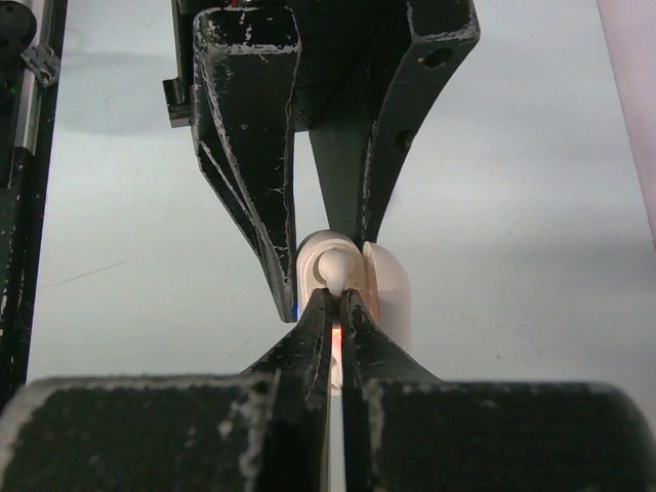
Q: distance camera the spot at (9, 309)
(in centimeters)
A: About 39 cm.
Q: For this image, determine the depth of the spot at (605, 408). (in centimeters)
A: About 3 cm.
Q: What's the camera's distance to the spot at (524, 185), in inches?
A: About 21 in.
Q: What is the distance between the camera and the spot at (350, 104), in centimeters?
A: About 15 cm.
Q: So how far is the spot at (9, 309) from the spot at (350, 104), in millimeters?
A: About 392 mm.
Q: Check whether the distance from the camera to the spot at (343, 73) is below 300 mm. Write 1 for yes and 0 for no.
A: 1
